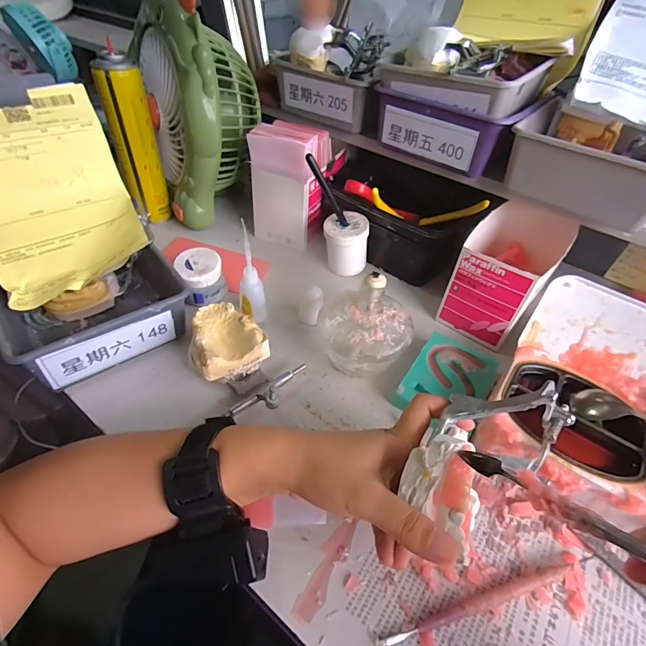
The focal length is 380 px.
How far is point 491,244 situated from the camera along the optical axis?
20.68 inches

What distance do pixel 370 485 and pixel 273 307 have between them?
0.929 ft

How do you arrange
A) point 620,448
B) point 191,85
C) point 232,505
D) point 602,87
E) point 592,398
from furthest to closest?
point 191,85, point 602,87, point 592,398, point 620,448, point 232,505

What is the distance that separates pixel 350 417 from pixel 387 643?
0.165 m

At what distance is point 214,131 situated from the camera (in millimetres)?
466

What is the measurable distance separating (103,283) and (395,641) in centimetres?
42.1

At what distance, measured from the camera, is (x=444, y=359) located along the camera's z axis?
387mm

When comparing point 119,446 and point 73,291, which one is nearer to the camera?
point 119,446

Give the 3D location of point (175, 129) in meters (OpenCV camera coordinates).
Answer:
(-0.203, -0.268, 0.522)

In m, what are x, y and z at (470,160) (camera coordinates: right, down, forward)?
(0.164, -0.181, 0.420)

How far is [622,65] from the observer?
39.7 cm

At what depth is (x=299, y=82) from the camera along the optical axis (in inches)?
20.32

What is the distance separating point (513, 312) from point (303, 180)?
29.0 cm

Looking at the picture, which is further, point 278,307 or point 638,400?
point 278,307

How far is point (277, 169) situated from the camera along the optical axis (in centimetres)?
48.0

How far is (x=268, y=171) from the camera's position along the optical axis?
19.26 inches

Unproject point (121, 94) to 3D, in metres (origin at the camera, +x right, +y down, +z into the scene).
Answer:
(-0.251, -0.285, 0.472)

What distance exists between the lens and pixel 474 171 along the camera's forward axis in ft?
1.401

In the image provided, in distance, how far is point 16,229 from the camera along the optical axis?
0.392 m

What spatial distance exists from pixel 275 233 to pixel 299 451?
38.1 centimetres

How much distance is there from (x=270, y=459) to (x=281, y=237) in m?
0.377

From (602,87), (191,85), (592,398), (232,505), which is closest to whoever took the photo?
(232,505)

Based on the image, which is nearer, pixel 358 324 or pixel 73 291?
pixel 358 324
